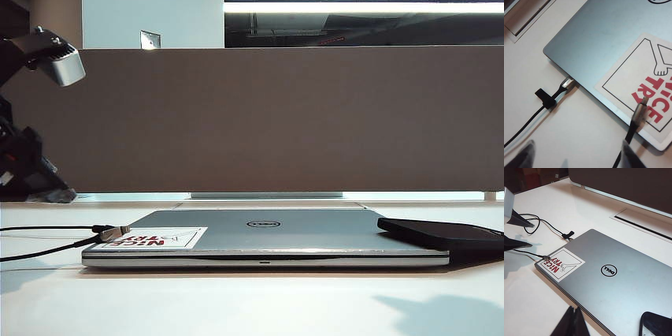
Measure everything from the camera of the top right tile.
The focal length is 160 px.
* **the red-lettered sticker at 651,87 depth:** 156 millimeters
* **camera range to the spot at pixel 600,105:** 198 millimeters
* **the spot at pixel 602,119 → the red-lettered sticker at 651,87 length:** 67 millimeters
* **less depth (the spot at pixel 629,95 vs the spot at pixel 598,124):** the spot at pixel 629,95
* **the spot at pixel 567,34 distance to camera:** 259 millimeters
* **the spot at pixel 567,34 ↔ the spot at pixel 598,124 distance:** 154 millimeters
* **depth at the spot at pixel 643,51:** 179 millimeters
* **the spot at pixel 602,119 camera distance:** 188 millimeters
